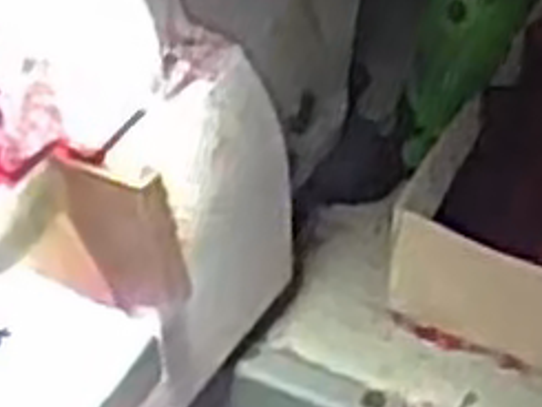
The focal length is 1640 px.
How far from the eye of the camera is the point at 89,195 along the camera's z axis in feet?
1.403

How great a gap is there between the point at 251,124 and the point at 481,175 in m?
0.097

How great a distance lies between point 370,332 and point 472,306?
1.46 inches

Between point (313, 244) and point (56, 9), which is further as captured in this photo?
point (313, 244)

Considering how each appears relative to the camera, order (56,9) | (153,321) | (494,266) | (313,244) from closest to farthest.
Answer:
1. (56,9)
2. (153,321)
3. (494,266)
4. (313,244)

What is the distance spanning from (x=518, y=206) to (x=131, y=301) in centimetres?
14.4

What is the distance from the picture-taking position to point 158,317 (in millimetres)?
453

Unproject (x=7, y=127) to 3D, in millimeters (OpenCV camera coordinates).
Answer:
(-63, -19, 403)

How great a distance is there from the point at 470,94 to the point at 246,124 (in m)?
0.101

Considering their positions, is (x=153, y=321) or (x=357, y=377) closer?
(x=153, y=321)

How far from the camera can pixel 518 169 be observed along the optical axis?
21.31 inches

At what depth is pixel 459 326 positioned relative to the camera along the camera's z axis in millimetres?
526

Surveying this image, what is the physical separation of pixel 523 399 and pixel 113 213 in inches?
6.34

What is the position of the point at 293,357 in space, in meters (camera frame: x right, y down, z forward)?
(0.007, 0.049, 0.523)

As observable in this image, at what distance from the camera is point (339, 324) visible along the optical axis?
21.04 inches

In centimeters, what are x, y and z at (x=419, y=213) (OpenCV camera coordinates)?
(4.7, 0.3, 51.4)

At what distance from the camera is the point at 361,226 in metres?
0.574

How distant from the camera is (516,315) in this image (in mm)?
510

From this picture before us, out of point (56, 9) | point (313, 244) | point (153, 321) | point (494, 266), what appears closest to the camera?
point (56, 9)

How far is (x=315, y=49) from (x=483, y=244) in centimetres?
9.3

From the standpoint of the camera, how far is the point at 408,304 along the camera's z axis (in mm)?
532

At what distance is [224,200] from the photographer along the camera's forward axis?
46.4cm
